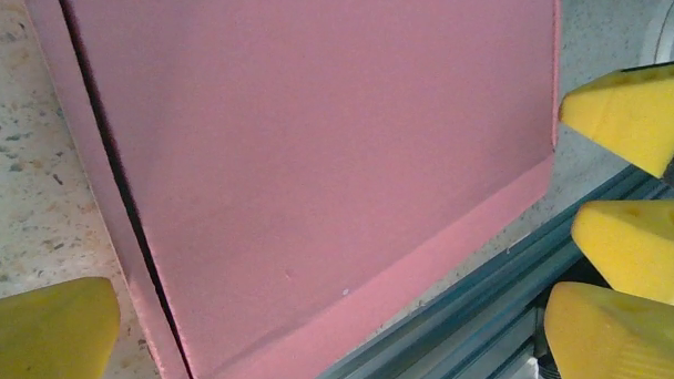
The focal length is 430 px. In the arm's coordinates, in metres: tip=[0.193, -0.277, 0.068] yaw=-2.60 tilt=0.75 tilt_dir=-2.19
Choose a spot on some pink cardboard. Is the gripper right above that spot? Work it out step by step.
Pink cardboard: at (319, 58)
Going straight down, the gripper lands at: (254, 254)
Gap right in the image ≈ 0.023 m
Gap up in the image ≈ 0.052 m
Image right, in the arm's axes = (cos(yaw), sin(yaw)) = (cos(-2.60), sin(-2.60)) = (-0.857, -0.516)
Image up, in the arm's axes = (-sin(yaw), cos(yaw)) = (0.516, -0.857)
Move = gap right × image right + gap up × image up = 0.023 × (-0.857, -0.516) + 0.052 × (0.516, -0.857) = (0.007, -0.056) m
Goal = tip + move = (0.193, -0.277) + (0.007, -0.056) = (0.200, -0.333) m
Length of the move = √(0.007² + (-0.056)²) = 0.056 m
Lined up (within 0.02 m)? 0.056 ≥ 0.02, so no
